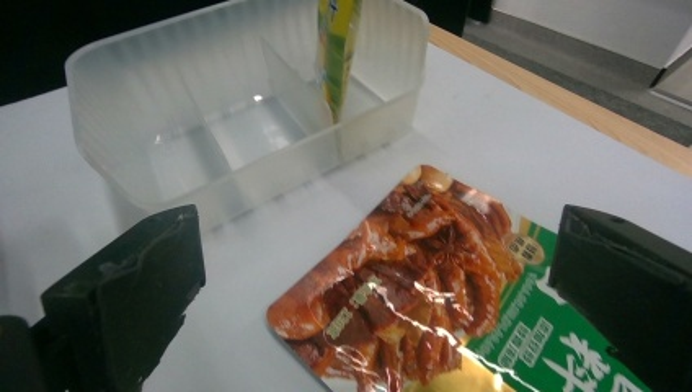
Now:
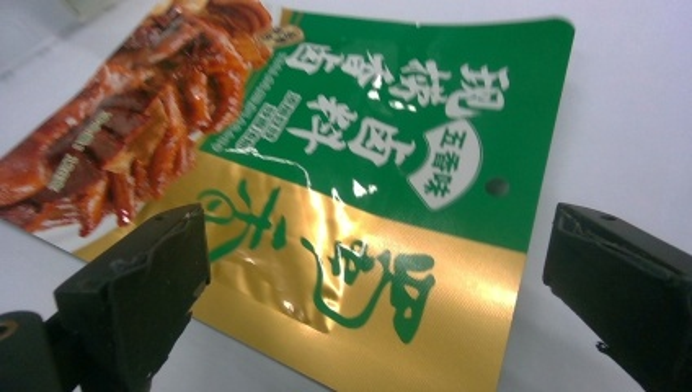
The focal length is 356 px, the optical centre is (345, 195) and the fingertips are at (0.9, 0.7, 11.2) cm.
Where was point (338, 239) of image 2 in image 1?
out of view
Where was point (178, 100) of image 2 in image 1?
[440, 289]
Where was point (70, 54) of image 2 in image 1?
[329, 193]
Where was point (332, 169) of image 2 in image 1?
out of view
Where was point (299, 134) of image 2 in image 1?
[555, 369]
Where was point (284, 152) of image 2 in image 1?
[543, 385]
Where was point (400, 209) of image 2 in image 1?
out of view
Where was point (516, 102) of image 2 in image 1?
out of view
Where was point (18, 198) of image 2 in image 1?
[305, 336]
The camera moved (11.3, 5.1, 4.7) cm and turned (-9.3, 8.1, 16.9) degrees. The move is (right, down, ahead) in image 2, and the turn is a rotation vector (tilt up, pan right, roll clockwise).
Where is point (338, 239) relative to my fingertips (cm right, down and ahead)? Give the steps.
Same point in image 1: out of view, so can't triangulate
Depth ≈ 12.8 cm
Right of the camera = (x − centre x) × depth / focal length = (338 − 345) × 12.8 / 356 = -0.3 cm
Down from the camera = (y − centre y) × depth / focal length = (239 − 195) × 12.8 / 356 = 1.6 cm
Offset = (right, down, depth) − fingertips = (-0.3, 1.6, 12.8) − (0.9, 0.7, 11.2) = (-1.2, 0.9, 1.6) cm
Would closing now pinch that exact spot? maybe
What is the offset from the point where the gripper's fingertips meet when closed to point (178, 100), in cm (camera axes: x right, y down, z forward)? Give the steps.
Same point in image 1: (440, 289)
Lens distortion: small
Without the rotation = (440, 289) rotated by (9.3, -8.1, -16.9) degrees = (400, 206)
Parallax in x = 400 − 178 = 222 px
Pixels from centre = 400 − 345 = 55 px
Depth = (focal length × move right − pixels from centre × move ahead) / parallax = (356 × 11.3 − 55 × 4.7) / 222 = (4022.8 − 258.5) / 222 = 3764.3 / 222 = 17.0 cm
Right of the camera = (x − centre x) × depth / focal length = (178 − 345) × 17.0 / 356 = -8.0 cm
Down from the camera = (y − centre y) × depth / focal length = (100 − 195) × 17.0 / 356 = -4.5 cm
Offset = (right, down, depth) − fingertips = (-8.0, -4.5, 17.0) − (0.9, 0.7, 11.2) = (-8.9, -5.2, 5.8) cm
Would closing now pinch that exact spot? no
